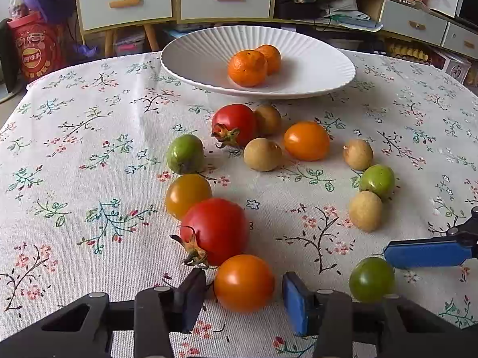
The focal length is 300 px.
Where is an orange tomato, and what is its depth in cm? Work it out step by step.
Position in the image: (307, 140)
Endpoints: (306, 121), (306, 160)
Size in pixels = 160 - 121 = 39 px
True size ≈ 3.2 cm
Distance = focal length · true size / size in pixels = 300 · 3.2 / 39 = 24.6 cm
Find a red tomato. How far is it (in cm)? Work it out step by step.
Position in the image: (233, 122)
Endpoints: (212, 125), (256, 125)
Size in pixels = 256 - 212 = 44 px
True size ≈ 3.6 cm
Distance = focal length · true size / size in pixels = 300 · 3.6 / 44 = 24.5 cm
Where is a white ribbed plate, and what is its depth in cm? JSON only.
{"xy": [316, 68], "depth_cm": 31.7}
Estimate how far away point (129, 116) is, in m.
0.269
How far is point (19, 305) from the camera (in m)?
0.140
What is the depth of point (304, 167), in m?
0.236
